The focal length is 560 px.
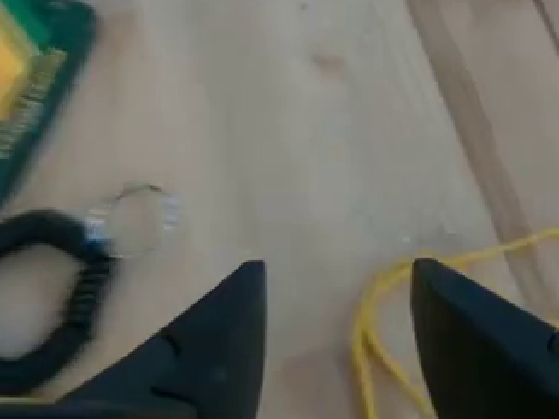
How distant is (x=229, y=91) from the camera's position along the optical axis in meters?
0.18

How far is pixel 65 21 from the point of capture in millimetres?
173

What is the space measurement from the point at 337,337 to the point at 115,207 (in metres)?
0.08

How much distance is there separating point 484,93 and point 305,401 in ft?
0.36

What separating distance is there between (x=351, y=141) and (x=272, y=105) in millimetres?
27

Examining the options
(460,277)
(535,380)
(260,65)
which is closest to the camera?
(535,380)

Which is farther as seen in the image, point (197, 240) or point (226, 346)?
point (197, 240)

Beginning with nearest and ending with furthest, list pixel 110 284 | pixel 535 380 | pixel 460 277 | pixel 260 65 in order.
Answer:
pixel 535 380 → pixel 460 277 → pixel 110 284 → pixel 260 65

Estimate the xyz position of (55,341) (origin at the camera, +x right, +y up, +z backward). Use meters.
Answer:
(-0.060, -0.035, -0.152)

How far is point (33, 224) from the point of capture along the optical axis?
6.23 inches

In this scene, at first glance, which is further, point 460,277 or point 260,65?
point 260,65

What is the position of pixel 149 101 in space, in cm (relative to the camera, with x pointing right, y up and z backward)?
(-4.1, 3.4, -17.7)

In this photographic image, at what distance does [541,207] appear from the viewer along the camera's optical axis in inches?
6.55

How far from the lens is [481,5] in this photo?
185 millimetres

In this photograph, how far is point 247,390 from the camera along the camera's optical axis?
0.08m

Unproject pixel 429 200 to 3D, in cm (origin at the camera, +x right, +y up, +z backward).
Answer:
(4.6, 0.3, -16.7)

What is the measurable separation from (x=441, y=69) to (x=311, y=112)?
4.6 centimetres

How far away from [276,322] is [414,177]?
0.199ft

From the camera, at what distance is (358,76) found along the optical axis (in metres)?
0.18

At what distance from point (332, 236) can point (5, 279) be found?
95 millimetres

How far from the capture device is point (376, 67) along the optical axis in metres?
0.18

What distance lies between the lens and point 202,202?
168mm

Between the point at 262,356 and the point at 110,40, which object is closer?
the point at 262,356
